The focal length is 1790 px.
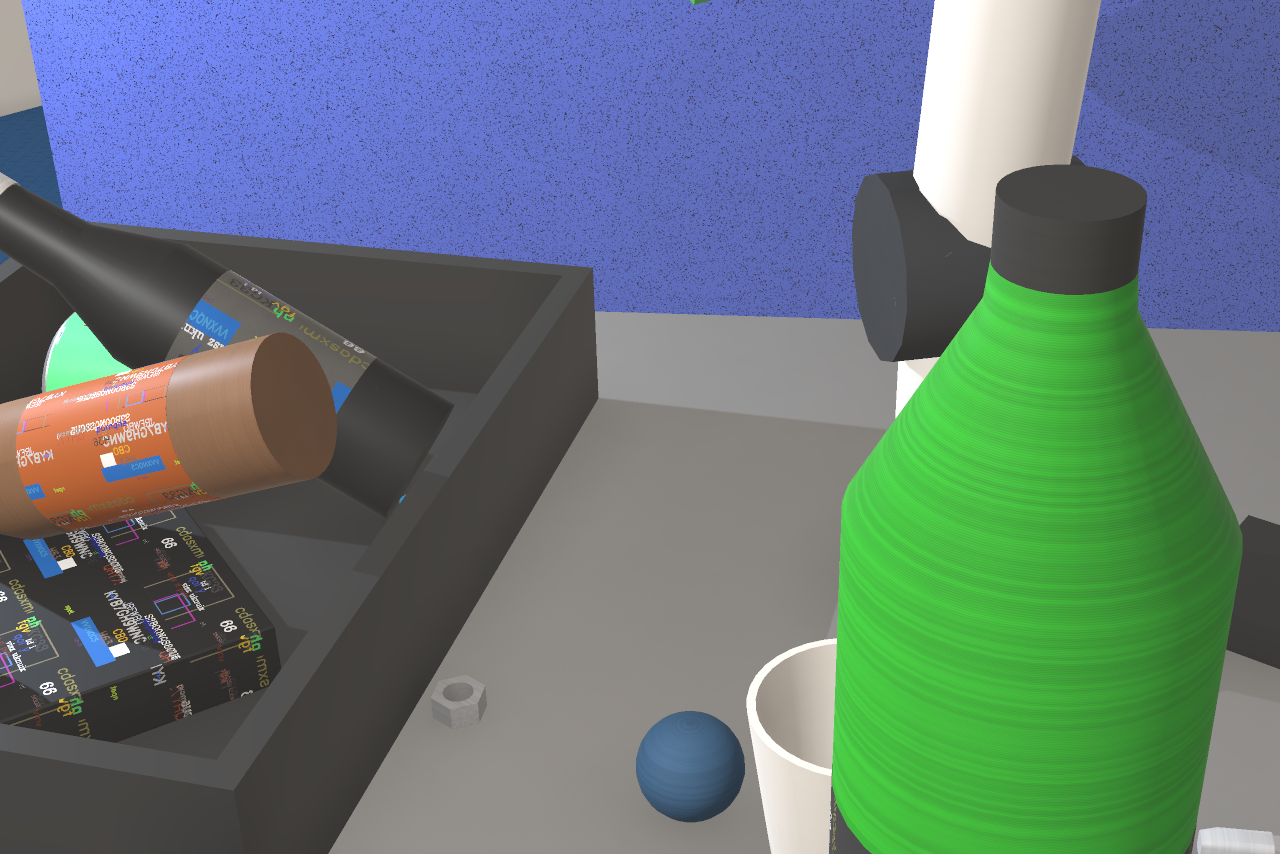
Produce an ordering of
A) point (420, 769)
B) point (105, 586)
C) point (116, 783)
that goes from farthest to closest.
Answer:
point (105, 586), point (420, 769), point (116, 783)

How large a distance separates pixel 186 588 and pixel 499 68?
64.9 centimetres

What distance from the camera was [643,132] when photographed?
130.5 cm

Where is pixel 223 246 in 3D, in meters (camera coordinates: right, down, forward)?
(-0.218, -0.094, 0.937)

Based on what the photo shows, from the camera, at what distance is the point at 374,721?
676 mm

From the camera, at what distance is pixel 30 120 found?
149.85 inches

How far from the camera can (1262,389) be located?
0.926 meters

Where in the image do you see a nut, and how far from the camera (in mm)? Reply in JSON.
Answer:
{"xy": [459, 701], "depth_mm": 704}

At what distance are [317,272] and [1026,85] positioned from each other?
1.416 ft

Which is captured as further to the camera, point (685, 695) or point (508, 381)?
point (508, 381)

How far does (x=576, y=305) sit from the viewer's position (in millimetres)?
878

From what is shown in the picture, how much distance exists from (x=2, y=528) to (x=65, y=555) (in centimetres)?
2.9

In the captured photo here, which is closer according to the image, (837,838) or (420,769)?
(837,838)

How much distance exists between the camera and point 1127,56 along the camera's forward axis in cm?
123.5

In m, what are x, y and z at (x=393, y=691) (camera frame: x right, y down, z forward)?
(-0.095, 0.102, 0.692)

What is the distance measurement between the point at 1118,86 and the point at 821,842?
81.3cm

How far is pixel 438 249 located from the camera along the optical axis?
1.372 m

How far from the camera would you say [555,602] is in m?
0.778

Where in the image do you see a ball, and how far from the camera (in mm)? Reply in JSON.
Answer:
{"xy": [690, 766], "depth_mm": 633}
